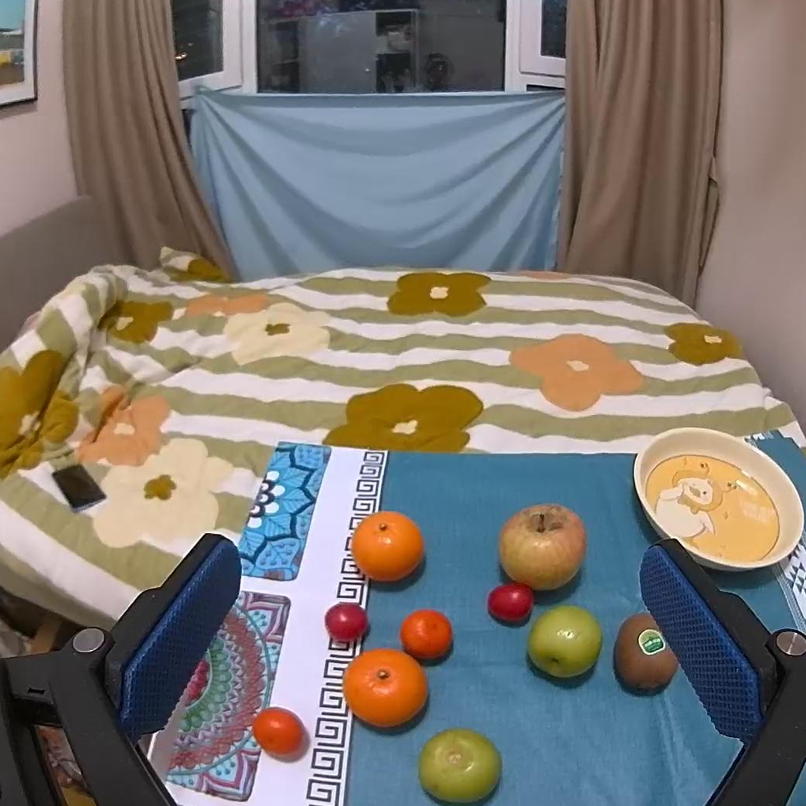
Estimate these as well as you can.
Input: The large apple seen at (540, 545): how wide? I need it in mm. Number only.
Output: 70
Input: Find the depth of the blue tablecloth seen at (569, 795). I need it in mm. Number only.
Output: 231
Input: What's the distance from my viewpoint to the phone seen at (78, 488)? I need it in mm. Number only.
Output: 681
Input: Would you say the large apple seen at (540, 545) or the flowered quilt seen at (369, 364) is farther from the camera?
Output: flowered quilt
